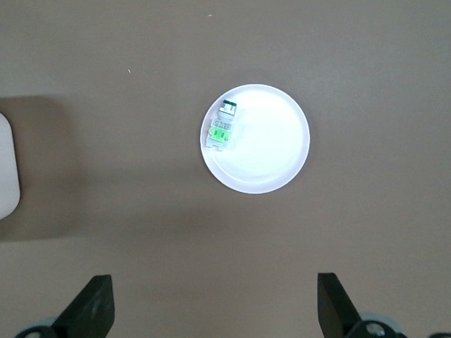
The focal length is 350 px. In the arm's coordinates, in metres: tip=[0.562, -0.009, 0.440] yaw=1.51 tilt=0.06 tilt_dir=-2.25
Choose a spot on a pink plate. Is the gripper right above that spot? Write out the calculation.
Pink plate: pixel (255, 140)
Where the gripper would land: (242, 167)
Error right in the picture: about 0.023 m
Error up in the picture: about 0.046 m
Picture right, in the arm's axes = (cos(yaw), sin(yaw)) = (cos(1.51), sin(1.51)) = (0.061, 0.998)
Picture up, in the arm's axes = (-sin(yaw), cos(yaw)) = (-0.998, 0.061)
Move = error right * picture right + error up * picture up = 0.023 * (0.061, 0.998) + 0.046 * (-0.998, 0.061) = (-0.045, 0.026) m
New position = tip + move = (0.562, -0.009) + (-0.045, 0.026) = (0.517, 0.017) m
Distance to move = sqrt((-0.045)^2 + 0.026^2) = 0.052 m
Lined up (within 0.02 m)? 0.052 >= 0.02, so no
